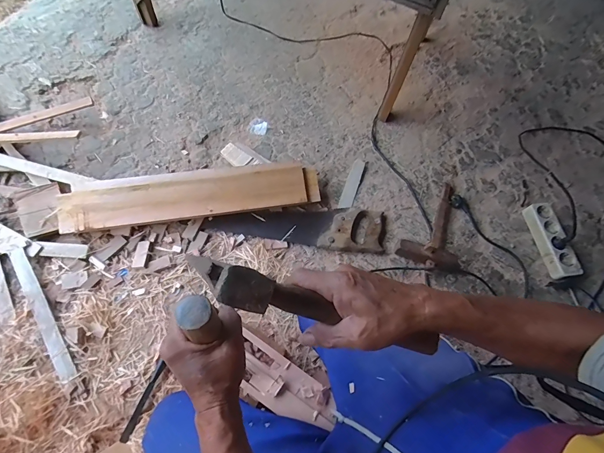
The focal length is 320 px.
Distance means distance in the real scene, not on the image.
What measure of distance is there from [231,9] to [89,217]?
3.045 ft

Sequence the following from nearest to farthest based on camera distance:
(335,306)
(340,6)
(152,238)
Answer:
(335,306) → (152,238) → (340,6)

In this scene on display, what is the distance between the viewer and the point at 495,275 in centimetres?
81.1

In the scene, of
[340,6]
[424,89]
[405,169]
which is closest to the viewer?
[405,169]

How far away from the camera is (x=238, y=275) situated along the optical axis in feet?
0.839

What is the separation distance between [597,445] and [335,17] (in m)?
1.287

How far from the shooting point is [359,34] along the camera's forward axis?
1.097 metres

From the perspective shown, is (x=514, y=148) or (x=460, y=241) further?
(x=514, y=148)

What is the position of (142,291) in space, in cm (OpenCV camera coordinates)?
(-36.6, 14.8, 72.4)

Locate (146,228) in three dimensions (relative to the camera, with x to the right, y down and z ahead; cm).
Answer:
(-39.0, 0.5, 79.6)

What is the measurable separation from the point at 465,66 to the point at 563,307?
41.86 inches

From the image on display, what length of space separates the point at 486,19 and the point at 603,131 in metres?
0.580

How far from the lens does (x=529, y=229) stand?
865mm

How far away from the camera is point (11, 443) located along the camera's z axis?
1.833 feet

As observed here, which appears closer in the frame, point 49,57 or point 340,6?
point 49,57

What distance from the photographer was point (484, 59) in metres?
1.115

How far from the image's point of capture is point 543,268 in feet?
2.697

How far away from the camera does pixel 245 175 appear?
793mm

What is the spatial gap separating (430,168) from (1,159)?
3.792 ft

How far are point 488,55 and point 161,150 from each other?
116.1cm

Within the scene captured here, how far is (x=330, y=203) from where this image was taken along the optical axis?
33.77 inches

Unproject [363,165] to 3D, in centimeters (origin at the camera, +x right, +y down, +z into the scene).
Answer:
(17.7, -17.6, 90.5)

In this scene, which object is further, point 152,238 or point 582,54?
point 582,54
